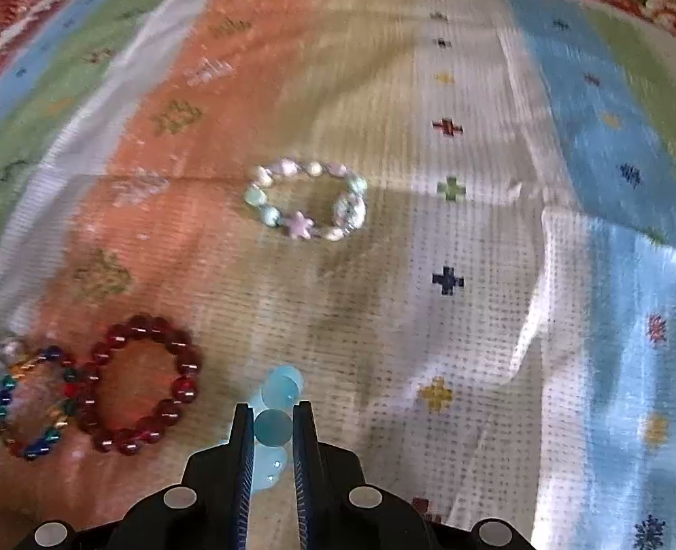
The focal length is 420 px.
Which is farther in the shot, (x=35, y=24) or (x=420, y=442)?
(x=35, y=24)

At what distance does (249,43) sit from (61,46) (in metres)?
0.263

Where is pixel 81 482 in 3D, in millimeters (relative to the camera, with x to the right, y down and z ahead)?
(-124, 101, 159)

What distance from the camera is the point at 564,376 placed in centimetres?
18.3

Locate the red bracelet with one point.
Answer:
(145, 384)

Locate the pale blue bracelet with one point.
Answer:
[278,391]

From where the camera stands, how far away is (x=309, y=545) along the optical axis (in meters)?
0.067

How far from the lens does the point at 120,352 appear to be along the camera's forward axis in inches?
7.59

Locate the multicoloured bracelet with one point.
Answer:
(33, 405)

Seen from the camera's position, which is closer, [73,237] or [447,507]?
[447,507]

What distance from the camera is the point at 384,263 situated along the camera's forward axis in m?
0.212

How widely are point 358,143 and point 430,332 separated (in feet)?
0.411

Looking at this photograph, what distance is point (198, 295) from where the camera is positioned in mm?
208

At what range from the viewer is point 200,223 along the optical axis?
231 millimetres

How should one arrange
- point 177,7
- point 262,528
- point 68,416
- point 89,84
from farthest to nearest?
1. point 177,7
2. point 89,84
3. point 68,416
4. point 262,528

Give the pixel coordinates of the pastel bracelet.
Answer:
[309, 201]

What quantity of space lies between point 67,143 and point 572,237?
1.186 feet

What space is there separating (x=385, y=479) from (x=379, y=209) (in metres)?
0.138

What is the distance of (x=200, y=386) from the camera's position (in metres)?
0.185

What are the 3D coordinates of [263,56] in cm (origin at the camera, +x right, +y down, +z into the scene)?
(-5.5, -18.1, 30.9)

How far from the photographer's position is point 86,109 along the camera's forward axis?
0.962 ft

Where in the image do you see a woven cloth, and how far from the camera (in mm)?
[519,350], 188 mm
